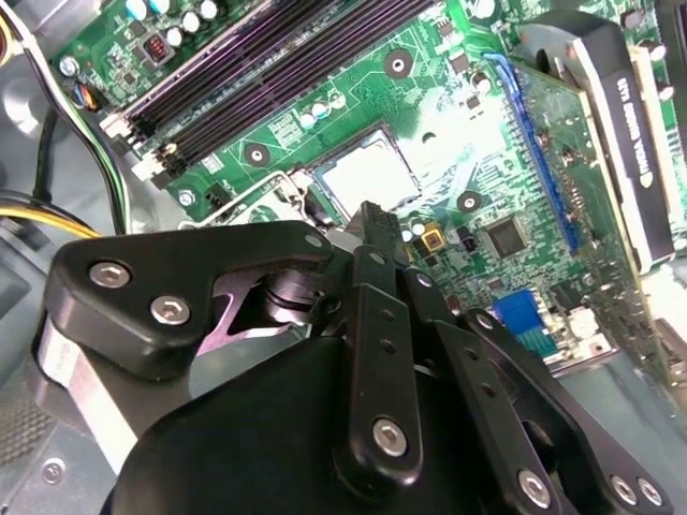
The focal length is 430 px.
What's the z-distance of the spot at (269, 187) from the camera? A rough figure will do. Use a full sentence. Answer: The spot at (269, 187) sits 0.21 m from the camera.
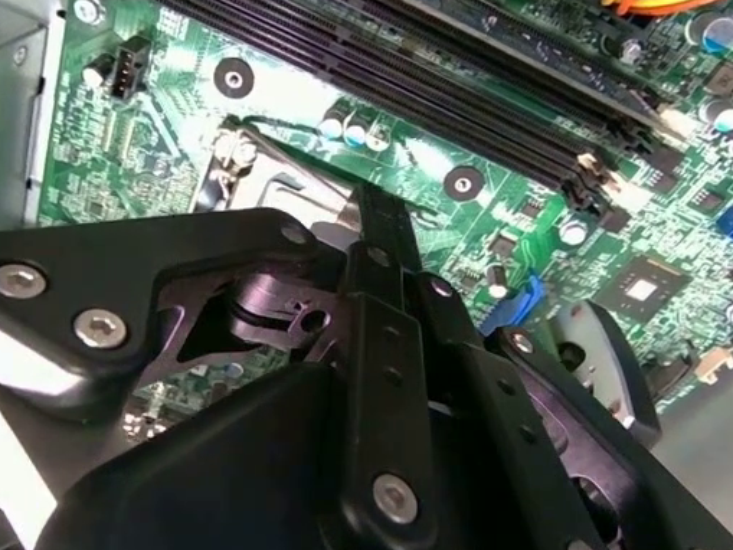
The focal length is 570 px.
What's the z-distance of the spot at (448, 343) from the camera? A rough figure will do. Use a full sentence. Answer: The spot at (448, 343) sits 0.11 m from the camera.
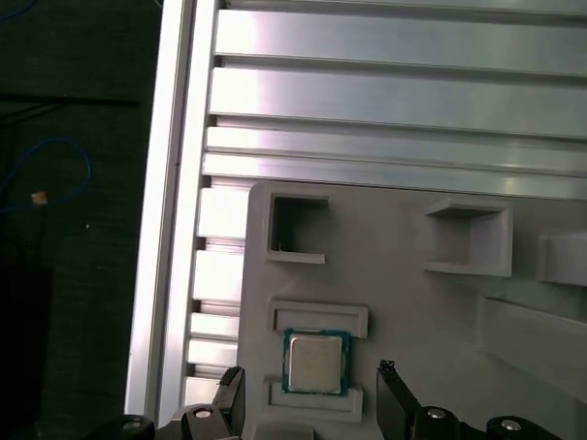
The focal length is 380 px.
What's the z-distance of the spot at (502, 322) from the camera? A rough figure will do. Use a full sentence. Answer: The spot at (502, 322) sits 0.20 m from the camera.
